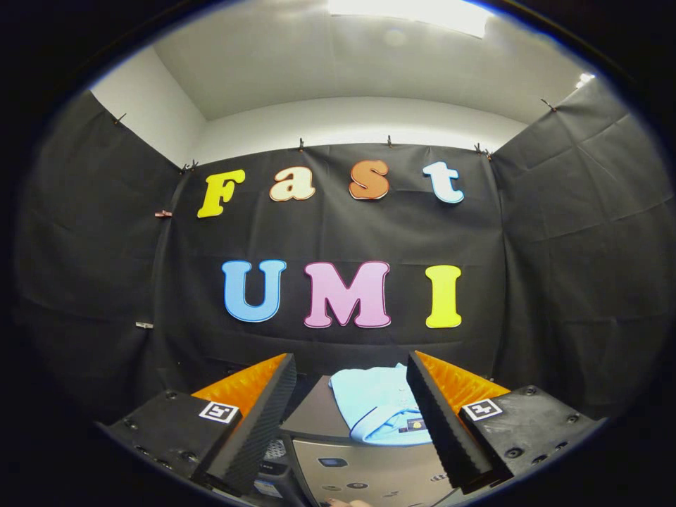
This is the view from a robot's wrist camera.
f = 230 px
> Verify: the folded light-blue garment at (378, 412) has smaller depth from the camera than the spot at (240, 319). Reply YES or NO.
YES
> So which is further, the spot at (243, 404) or the spot at (404, 287)?
the spot at (404, 287)
> Range to the spot at (217, 140) in centimetres?
about 162.9 cm
> What's the depth of the spot at (325, 268) in this frame in centimetres?
about 98.1 cm
